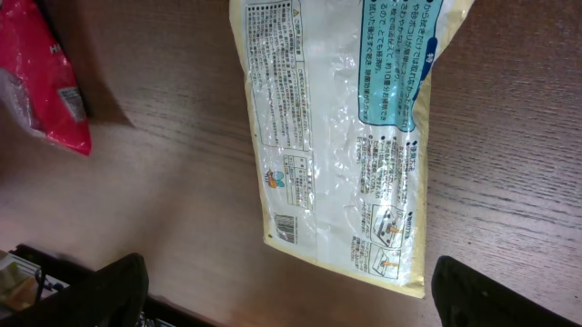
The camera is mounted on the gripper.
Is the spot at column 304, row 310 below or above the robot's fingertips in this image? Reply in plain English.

The spot at column 304, row 310 appears below the robot's fingertips in the image.

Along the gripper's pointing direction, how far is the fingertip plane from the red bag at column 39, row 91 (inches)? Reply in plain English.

The forward distance from the fingertips along the approach axis to the red bag at column 39, row 91 is 6.9 inches.

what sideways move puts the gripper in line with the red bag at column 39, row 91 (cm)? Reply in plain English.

To line the gripper up with the red bag at column 39, row 91, it needs to move 21.1 centimeters to the left.

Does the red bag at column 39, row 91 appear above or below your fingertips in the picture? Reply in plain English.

The red bag at column 39, row 91 appears above the fingertips in the picture.

